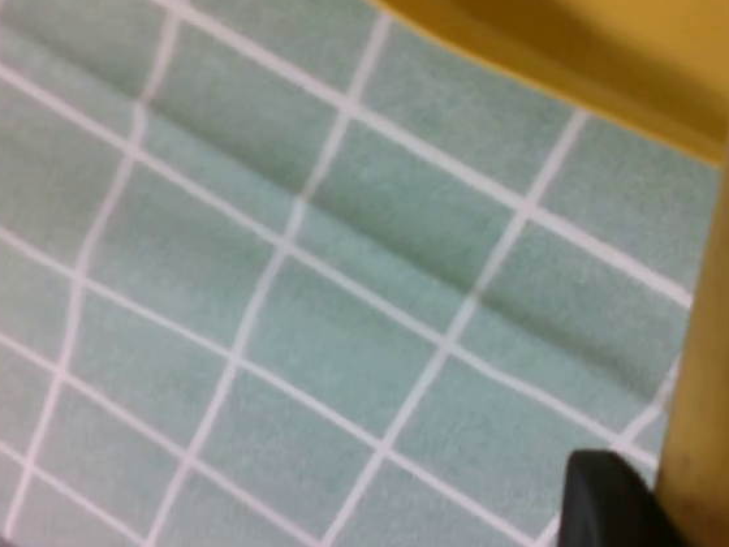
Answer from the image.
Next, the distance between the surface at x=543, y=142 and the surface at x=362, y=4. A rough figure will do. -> 51 mm
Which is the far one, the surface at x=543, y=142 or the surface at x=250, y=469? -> The surface at x=250, y=469
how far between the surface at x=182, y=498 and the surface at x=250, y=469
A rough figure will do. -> 27 mm
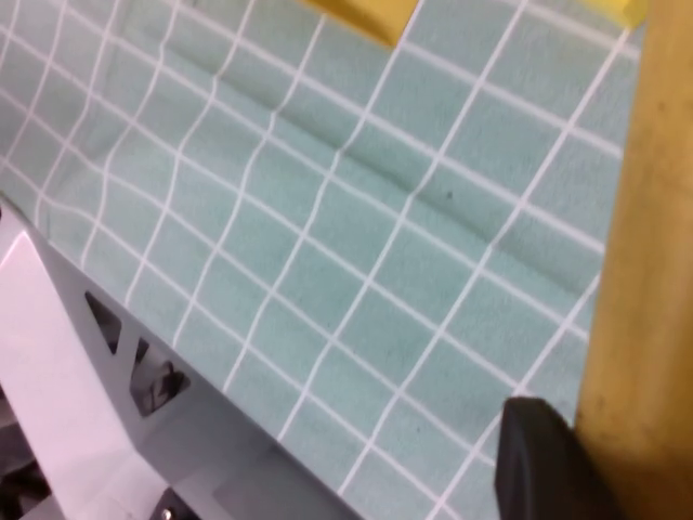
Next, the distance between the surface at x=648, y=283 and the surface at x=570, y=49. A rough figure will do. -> 241 mm
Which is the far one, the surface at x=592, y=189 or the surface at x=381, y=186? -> The surface at x=381, y=186
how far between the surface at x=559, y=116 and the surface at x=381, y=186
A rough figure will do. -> 92 mm
